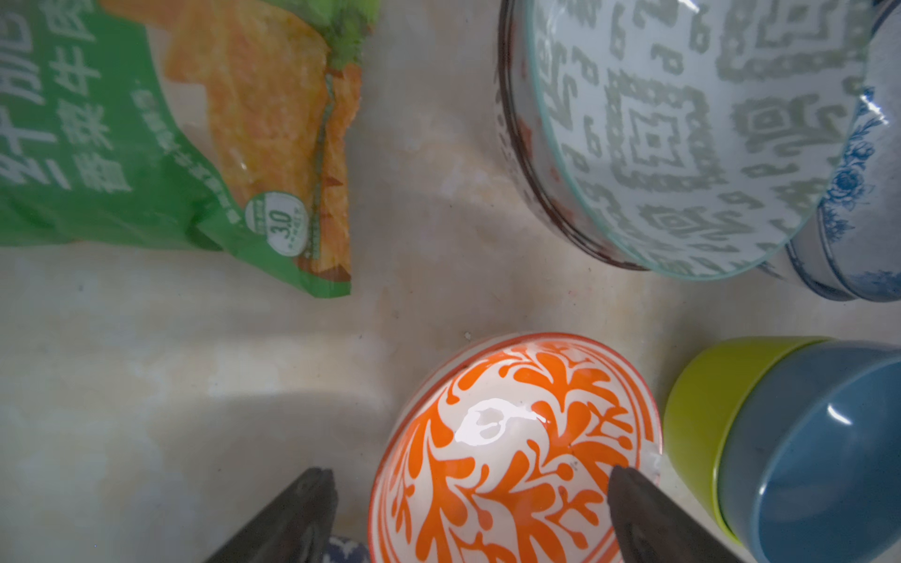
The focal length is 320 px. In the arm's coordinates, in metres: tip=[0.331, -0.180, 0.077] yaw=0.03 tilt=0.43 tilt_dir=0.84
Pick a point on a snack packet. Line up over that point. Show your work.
Snack packet: at (179, 110)
Spot straight below the gripper: (429, 404)
Offset right in the image ≈ -0.068 m
Offset up in the image ≈ 0.097 m
Image right, in the arm's axes = (cos(yaw), sin(yaw)) = (cos(0.03), sin(0.03)) = (1.000, 0.030)
Image up, in the arm's axes = (-sin(yaw), cos(yaw)) = (-0.030, 1.000)
Move = offset right × image right + offset up × image up = -0.068 × (1.000, 0.030) + 0.097 × (-0.030, 1.000) = (-0.071, 0.095) m
Goal = tip + move = (0.331, -0.180) + (-0.071, 0.095) = (0.260, -0.085) m
Length of the move = √((-0.071)² + 0.095²) = 0.119 m
Lined up already (within 0.02 m)? 0.119 ≥ 0.02, so no
